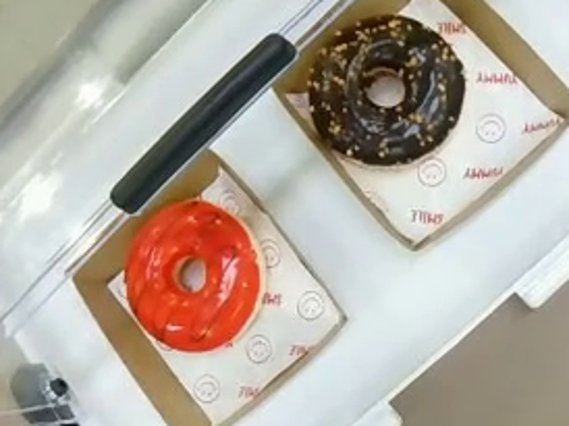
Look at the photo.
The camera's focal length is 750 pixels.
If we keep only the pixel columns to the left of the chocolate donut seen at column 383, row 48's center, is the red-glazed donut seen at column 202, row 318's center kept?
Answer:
Yes
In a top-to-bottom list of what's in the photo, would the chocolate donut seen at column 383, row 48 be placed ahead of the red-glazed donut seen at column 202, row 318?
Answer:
Yes
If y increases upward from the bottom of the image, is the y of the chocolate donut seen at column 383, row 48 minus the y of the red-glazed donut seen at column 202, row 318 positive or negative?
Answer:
Positive
